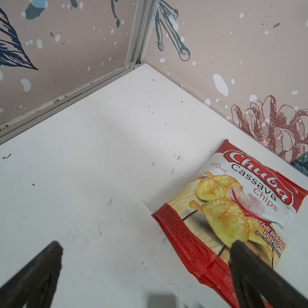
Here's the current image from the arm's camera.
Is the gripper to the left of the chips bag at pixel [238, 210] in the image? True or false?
True
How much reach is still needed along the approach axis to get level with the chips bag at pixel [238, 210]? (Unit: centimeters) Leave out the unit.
13.5
